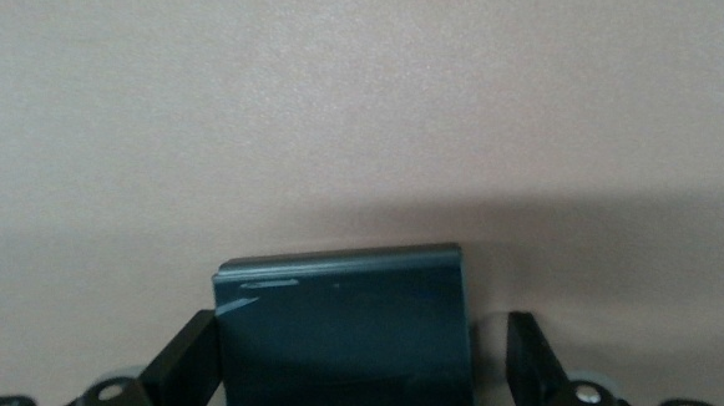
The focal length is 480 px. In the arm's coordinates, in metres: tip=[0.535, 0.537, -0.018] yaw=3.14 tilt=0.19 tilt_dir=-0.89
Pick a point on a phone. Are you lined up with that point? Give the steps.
Phone: pixel (347, 344)
Going straight down, the gripper lands at: (370, 324)
Gap right in the picture ~ -0.001 m
Gap up in the picture ~ 0.005 m, after correcting for the viewing angle (in raw pixels, the point is below the landing spot)
Picture right, in the arm's axes = (cos(yaw), sin(yaw)) = (cos(3.14), sin(3.14)) = (-1.000, 0.002)
Picture up, in the arm's axes = (-sin(yaw), cos(yaw)) = (-0.002, -1.000)
Move = gap right * picture right + gap up * picture up = -0.001 * (-1.000, 0.002) + 0.005 * (-0.002, -1.000) = (0.001, -0.005) m
Goal = tip + move = (0.535, 0.537) + (0.001, -0.005) = (0.536, 0.532) m
Distance to move = sqrt(0.001**2 + (-0.005)**2) = 0.005 m
Lined up (within 0.02 m)? 0.005 < 0.02, so yes
